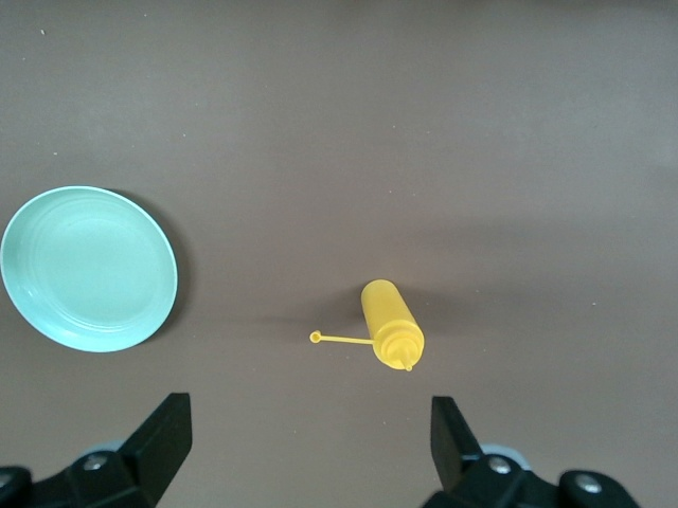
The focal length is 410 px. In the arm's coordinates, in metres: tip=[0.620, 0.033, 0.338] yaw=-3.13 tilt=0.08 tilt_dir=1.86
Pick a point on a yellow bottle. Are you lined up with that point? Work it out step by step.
Yellow bottle: at (396, 338)
Where the gripper would land: (323, 251)
Offset right in the picture ≈ 0.065 m
Offset up in the picture ≈ -0.053 m
Picture right, in the arm's axes = (cos(yaw), sin(yaw)) = (cos(-3.13), sin(-3.13)) = (-1.000, -0.012)
Picture up, in the arm's axes = (-sin(yaw), cos(yaw)) = (0.012, -1.000)
Move = offset right × picture right + offset up × picture up = 0.065 × (-1.000, -0.012) + (-0.053) × (0.012, -1.000) = (-0.066, 0.052) m
New position = tip + move = (0.620, 0.033) + (-0.066, 0.052) = (0.554, 0.085) m
Distance to move = √((-0.066)² + 0.052²) = 0.084 m
Lined up (within 0.02 m)? 0.084 ≥ 0.02, so no
